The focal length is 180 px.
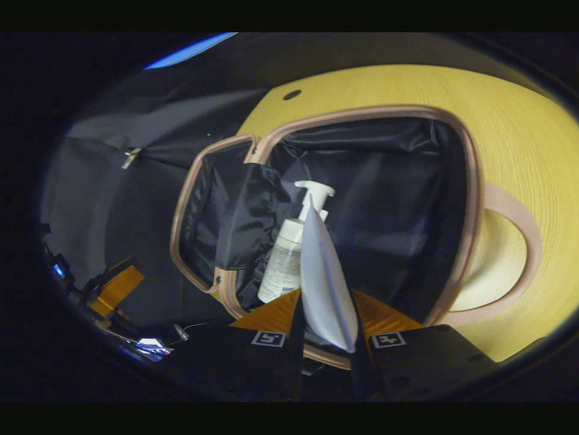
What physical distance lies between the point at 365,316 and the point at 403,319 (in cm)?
2.5

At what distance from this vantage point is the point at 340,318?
0.09 metres

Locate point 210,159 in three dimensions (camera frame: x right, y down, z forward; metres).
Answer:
(-0.146, -0.118, 0.283)

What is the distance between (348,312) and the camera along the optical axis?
0.09 meters

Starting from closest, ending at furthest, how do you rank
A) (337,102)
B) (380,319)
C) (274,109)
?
(380,319) < (337,102) < (274,109)

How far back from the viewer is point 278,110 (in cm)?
39.6

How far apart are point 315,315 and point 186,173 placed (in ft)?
2.32

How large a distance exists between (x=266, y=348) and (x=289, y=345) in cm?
1.2

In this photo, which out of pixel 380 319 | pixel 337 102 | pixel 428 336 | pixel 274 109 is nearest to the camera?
pixel 428 336

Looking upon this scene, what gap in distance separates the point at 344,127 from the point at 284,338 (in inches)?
8.58

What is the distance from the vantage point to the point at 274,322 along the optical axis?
0.293 feet

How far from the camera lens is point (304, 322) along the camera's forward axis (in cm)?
9.9

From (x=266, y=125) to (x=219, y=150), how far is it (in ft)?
0.76

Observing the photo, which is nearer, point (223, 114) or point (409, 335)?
point (409, 335)

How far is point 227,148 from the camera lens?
26.2 cm

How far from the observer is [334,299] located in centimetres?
9.6

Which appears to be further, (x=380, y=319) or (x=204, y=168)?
(x=204, y=168)

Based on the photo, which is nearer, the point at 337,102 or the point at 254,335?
the point at 254,335

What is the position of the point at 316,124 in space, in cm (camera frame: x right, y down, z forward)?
(2.5, -12.2, 18.1)

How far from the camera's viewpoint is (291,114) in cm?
36.7

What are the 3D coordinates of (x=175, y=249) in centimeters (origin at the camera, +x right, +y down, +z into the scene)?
(-23.2, 6.3, 29.7)

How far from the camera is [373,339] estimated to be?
5.9 centimetres

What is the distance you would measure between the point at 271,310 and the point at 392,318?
7.9 centimetres
